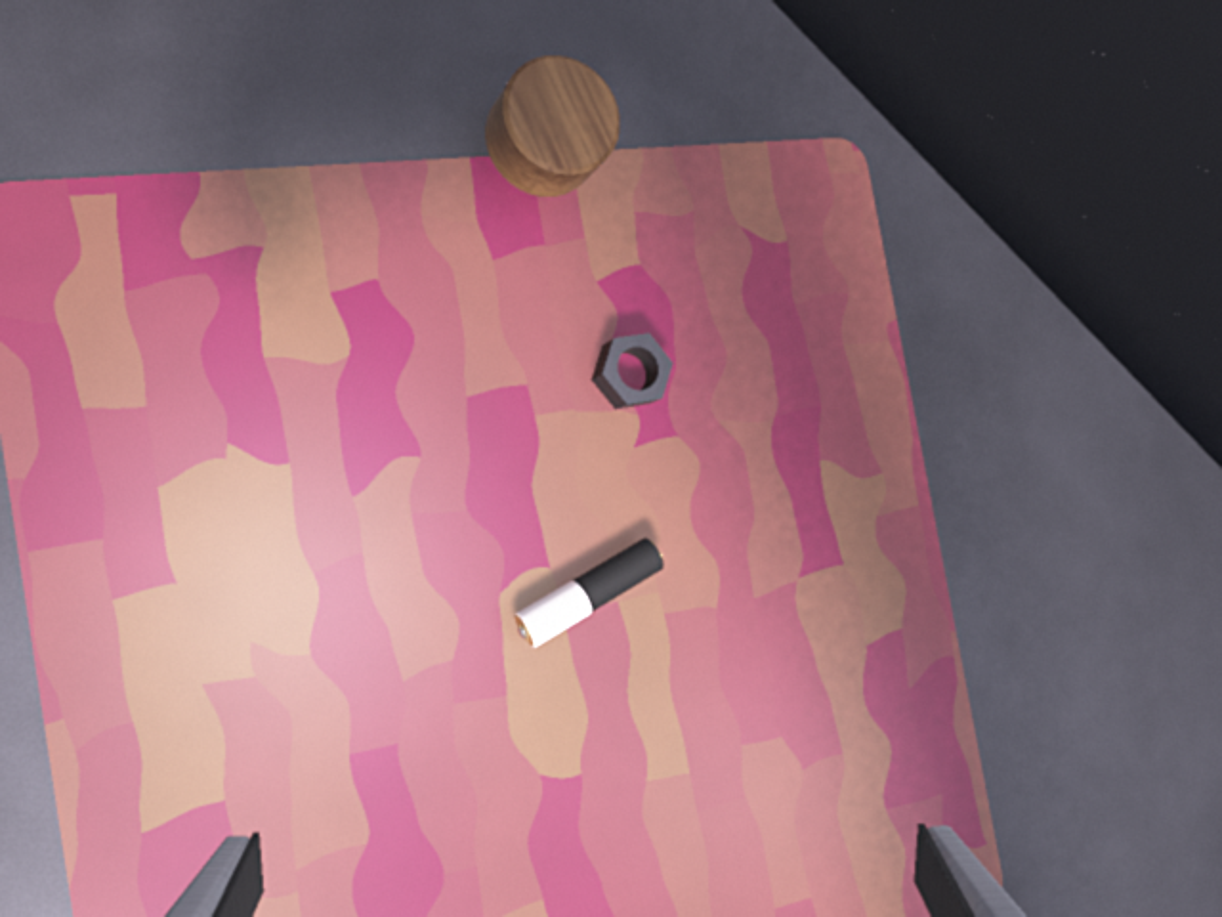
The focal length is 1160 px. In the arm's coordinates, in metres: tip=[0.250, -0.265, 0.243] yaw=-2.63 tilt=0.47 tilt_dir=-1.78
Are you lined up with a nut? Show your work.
Nut: pixel (650, 362)
Spot straight below the gripper: (393, 731)
Gap right in the image ≈ 0.072 m
Gap up in the image ≈ 0.103 m
Image right, in the arm's axes = (cos(yaw), sin(yaw)) = (cos(-2.63), sin(-2.63)) = (-0.872, -0.490)
Image up, in the arm's axes = (-sin(yaw), cos(yaw)) = (0.490, -0.872)
Move = gap right × image right + gap up × image up = 0.072 × (-0.872, -0.490) + 0.103 × (0.490, -0.872) = (-0.012, -0.125) m
Target = tip + move = (0.250, -0.265) + (-0.012, -0.125) = (0.238, -0.390) m
Length of the move = √((-0.012)² + (-0.125)²) = 0.126 m
Lined up (within 0.02 m)? 0.126 ≥ 0.02, so no
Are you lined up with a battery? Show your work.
Battery: pixel (589, 591)
Spot straight below the gripper: (393, 731)
Gap right in the image ≈ 0.051 m
Gap up in the image ≈ 0.037 m
Image right, in the arm's axes = (cos(yaw), sin(yaw)) = (cos(-2.63), sin(-2.63)) = (-0.872, -0.490)
Image up, in the arm's axes = (-sin(yaw), cos(yaw)) = (0.490, -0.872)
Move = gap right × image right + gap up × image up = 0.051 × (-0.872, -0.490) + 0.037 × (0.490, -0.872) = (-0.026, -0.057) m
Target = tip + move = (0.250, -0.265) + (-0.026, -0.057) = (0.224, -0.322) m
Length of the move = √((-0.026)² + (-0.057)²) = 0.063 m
Lined up (within 0.02 m)? 0.063 ≥ 0.02, so no
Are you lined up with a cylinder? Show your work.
Cylinder: pixel (552, 127)
Spot straight below the gripper: (393, 731)
Gap right in the image ≈ 0.036 m
Gap up in the image ≈ 0.163 m
Image right, in the arm's axes = (cos(yaw), sin(yaw)) = (cos(-2.63), sin(-2.63)) = (-0.872, -0.490)
Image up, in the arm's axes = (-sin(yaw), cos(yaw)) = (0.490, -0.872)
Move = gap right × image right + gap up × image up = 0.036 × (-0.872, -0.490) + 0.163 × (0.490, -0.872) = (0.048, -0.160) m
Target = tip + move = (0.250, -0.265) + (0.048, -0.160) = (0.298, -0.425) m
Length of the move = √(0.048² + (-0.160)²) = 0.167 m
Lined up (within 0.02 m)? 0.167 ≥ 0.02, so no
